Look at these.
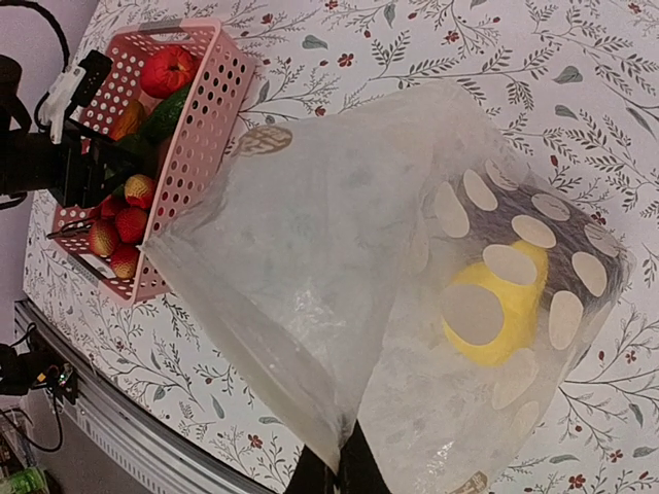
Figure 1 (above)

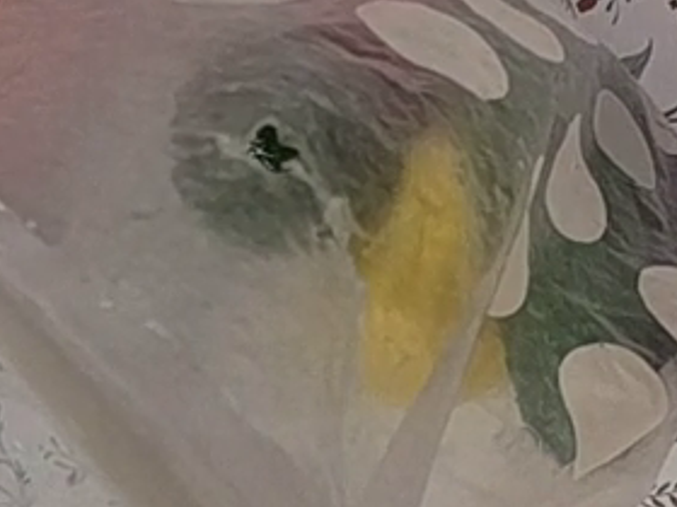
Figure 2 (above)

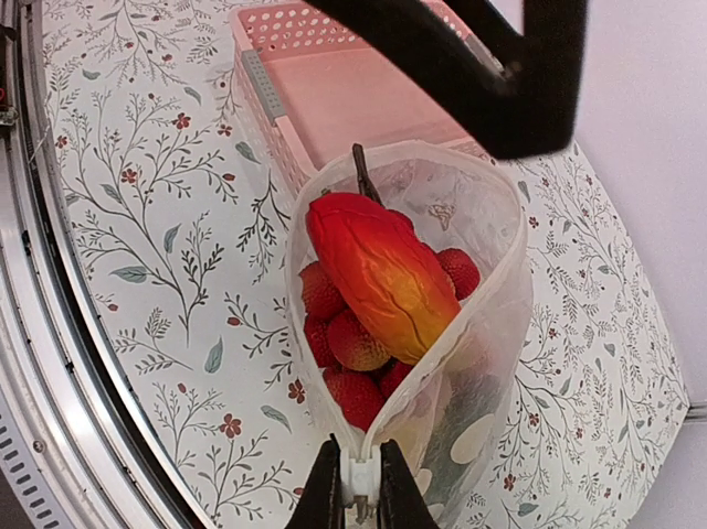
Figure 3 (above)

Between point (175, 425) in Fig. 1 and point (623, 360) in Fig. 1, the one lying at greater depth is point (175, 425) in Fig. 1.
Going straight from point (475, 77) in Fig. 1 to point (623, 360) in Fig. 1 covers 0.287 m.
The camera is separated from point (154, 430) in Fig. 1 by 0.395 m.
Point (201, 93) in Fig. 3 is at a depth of 0.343 m.
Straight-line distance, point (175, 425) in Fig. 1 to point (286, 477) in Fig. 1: 0.162 m.
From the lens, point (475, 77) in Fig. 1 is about 0.274 m away.
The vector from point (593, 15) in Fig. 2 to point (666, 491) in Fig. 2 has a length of 0.180 m.
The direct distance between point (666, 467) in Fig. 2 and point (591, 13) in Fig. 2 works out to 0.171 m.
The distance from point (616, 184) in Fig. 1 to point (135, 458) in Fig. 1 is 0.689 m.
